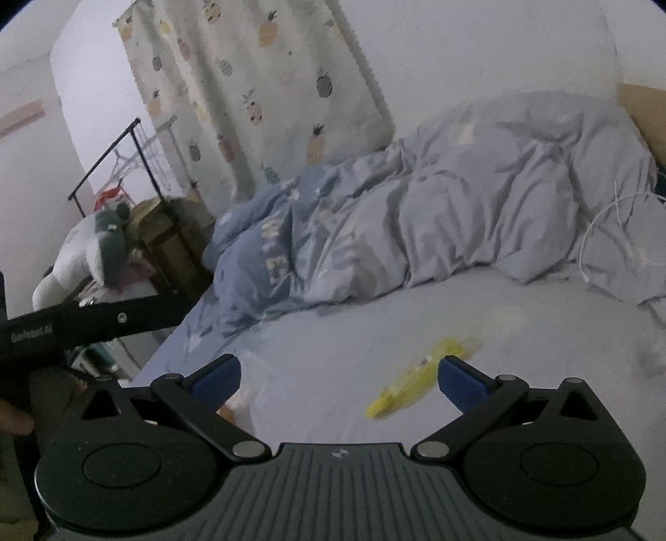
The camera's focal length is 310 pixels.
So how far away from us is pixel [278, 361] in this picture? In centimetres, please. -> 71.1 centimetres
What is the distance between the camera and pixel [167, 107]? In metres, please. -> 1.168 metres
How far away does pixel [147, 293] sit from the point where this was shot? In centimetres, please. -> 121.2 centimetres
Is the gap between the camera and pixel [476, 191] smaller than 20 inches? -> no
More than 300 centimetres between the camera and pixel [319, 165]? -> no
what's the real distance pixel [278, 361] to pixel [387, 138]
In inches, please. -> 34.1 inches
